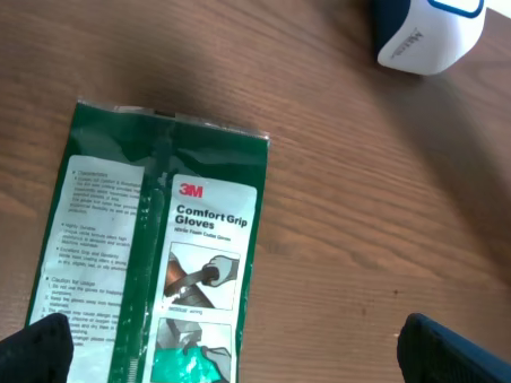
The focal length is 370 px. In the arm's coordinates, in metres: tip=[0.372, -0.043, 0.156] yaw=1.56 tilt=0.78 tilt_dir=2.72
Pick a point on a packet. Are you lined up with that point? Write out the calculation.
Packet: at (145, 271)
Where the gripper would land if lowered vertically: (144, 311)
Gap right in the image ≈ 0.000 m
Gap up in the image ≈ 0.024 m
Image right, in the arm's axes = (cos(yaw), sin(yaw)) = (cos(1.56), sin(1.56)) = (0.011, 1.000)
Image up, in the arm's axes = (-sin(yaw), cos(yaw)) = (-1.000, 0.011)
Move = gap right * image right + gap up * image up = 0.000 * (0.011, 1.000) + 0.024 * (-1.000, 0.011) = (-0.024, 0.000) m
Goal = tip + move = (0.372, -0.043) + (-0.024, 0.000) = (0.348, -0.043) m
Length of the move = sqrt((-0.024)^2 + 0.000^2) = 0.024 m
Lined up (within 0.02 m)? 0.024 >= 0.02, so no
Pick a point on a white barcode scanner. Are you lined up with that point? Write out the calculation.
White barcode scanner: at (429, 29)
Where the gripper would land if lowered vertically: (144, 311)
Gap right in the image ≈ 0.229 m
Gap up in the image ≈ 0.241 m
Image right, in the arm's axes = (cos(yaw), sin(yaw)) = (cos(1.56), sin(1.56)) = (0.011, 1.000)
Image up, in the arm's axes = (-sin(yaw), cos(yaw)) = (-1.000, 0.011)
Move = gap right * image right + gap up * image up = 0.229 * (0.011, 1.000) + 0.241 * (-1.000, 0.011) = (-0.238, 0.232) m
Goal = tip + move = (0.372, -0.043) + (-0.238, 0.232) = (0.134, 0.189) m
Length of the move = sqrt((-0.238)^2 + 0.232^2) = 0.332 m
Lined up (within 0.02 m)? 0.332 >= 0.02, so no
